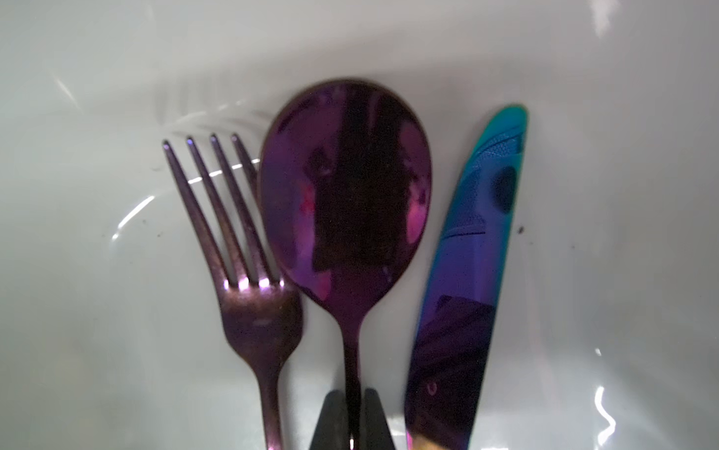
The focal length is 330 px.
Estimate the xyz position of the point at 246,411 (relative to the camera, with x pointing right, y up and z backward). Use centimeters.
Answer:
(-3.4, -5.2, -9.8)

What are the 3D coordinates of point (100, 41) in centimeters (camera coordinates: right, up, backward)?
(-6.7, 4.5, -8.5)

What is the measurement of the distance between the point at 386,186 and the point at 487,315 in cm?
4.3

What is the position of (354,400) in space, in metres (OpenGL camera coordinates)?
(-0.002, -0.045, -0.092)

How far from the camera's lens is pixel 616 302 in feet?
0.290

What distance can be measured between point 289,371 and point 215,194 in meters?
0.052

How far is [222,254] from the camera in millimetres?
91

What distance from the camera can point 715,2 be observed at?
0.251 ft

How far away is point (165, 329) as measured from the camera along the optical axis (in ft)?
0.313

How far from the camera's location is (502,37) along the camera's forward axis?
0.081 m

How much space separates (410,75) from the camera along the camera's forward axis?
8.4cm

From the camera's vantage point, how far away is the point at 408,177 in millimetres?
78

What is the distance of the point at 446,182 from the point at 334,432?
0.063 meters

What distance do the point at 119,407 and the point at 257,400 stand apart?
44 millimetres

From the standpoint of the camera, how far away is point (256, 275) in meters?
0.091

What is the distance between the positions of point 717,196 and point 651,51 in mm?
37

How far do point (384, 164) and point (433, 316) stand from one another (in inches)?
1.59

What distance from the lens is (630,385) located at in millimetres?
91
